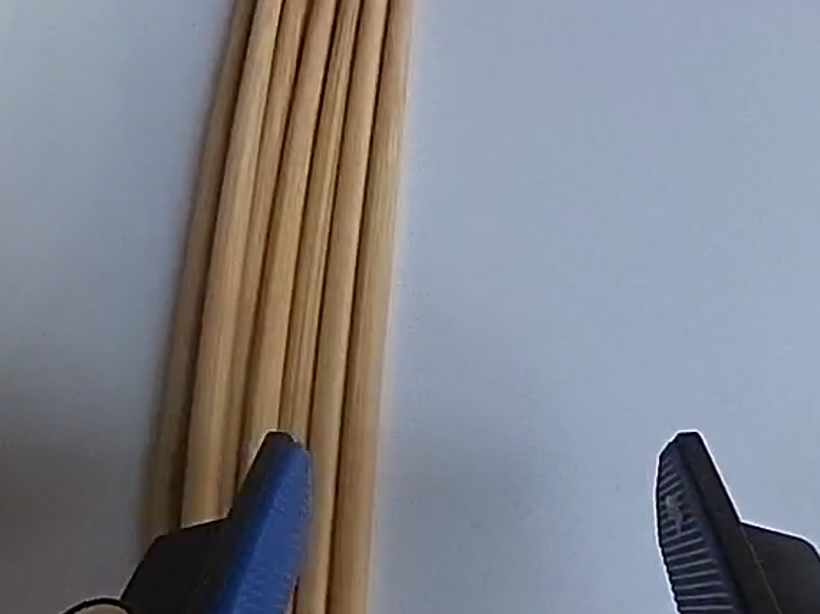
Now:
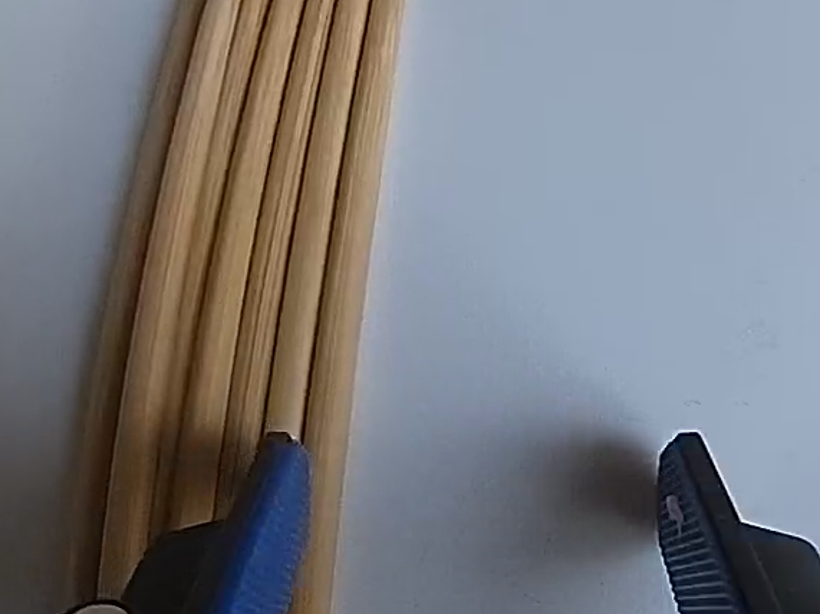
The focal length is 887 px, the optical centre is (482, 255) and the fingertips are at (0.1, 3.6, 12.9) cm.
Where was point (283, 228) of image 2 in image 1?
[313, 309]
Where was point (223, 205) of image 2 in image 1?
[262, 290]
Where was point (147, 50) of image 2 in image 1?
[185, 149]
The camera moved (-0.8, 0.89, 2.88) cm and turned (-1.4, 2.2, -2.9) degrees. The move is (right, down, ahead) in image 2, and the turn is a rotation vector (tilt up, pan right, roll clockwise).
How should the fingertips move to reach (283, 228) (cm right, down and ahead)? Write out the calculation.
Match in image 1: (313, 309)
Lens distortion: small
Corrected for the turn = (313, 309) rotated by (1.4, -2.2, 2.9) degrees = (276, 278)
Shift in y = 278 - 228 = 50 px
Pixels from centre = 278 - 255 = 23 px
Depth = (focal length × move down - pixels from centre × move ahead) / shift = (887 × 0.89 - 23 × 2.88) / 50 = (789.43 - 66.24) / 50 = 723.19 / 50 = 14.5 cm
Right of the camera = (x - centre x) × depth / focal length = (283 - 482) × 14.5 / 887 = -3.3 cm
Down from the camera = (y - centre y) × depth / focal length = (228 - 255) × 14.5 / 887 = -0.4 cm
From the fingertips = (right, down, depth) - fingertips = (-3.3, -0.4, 14.5) - (0.1, 3.6, 12.9) = (-3.4, -4.0, 1.6) cm
Would the fingertips close on that exact spot? no
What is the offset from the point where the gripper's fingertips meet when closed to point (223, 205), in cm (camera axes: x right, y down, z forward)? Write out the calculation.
Match in image 1: (262, 290)
Lens distortion: small
Corrected for the turn = (262, 290) rotated by (1.4, -2.2, 2.9) degrees = (225, 256)
Shift in y = 256 - 205 = 51 px
Pixels from centre = 256 - 255 = 1 px
Depth = (focal length × move down - pixels from centre × move ahead) / shift = (887 × 0.89 - 1 × 2.88) / 51 = (789.43 - 2.88) / 51 = 786.55 / 51 = 15.4 cm
Right of the camera = (x - centre x) × depth / focal length = (223 - 482) × 15.4 / 887 = -4.5 cm
Down from the camera = (y - centre y) × depth / focal length = (205 - 255) × 15.4 / 887 = -0.9 cm
From the fingertips = (right, down, depth) - fingertips = (-4.5, -0.9, 15.4) - (0.1, 3.6, 12.9) = (-4.6, -4.5, 2.5) cm
Would the fingertips close on that exact spot? no
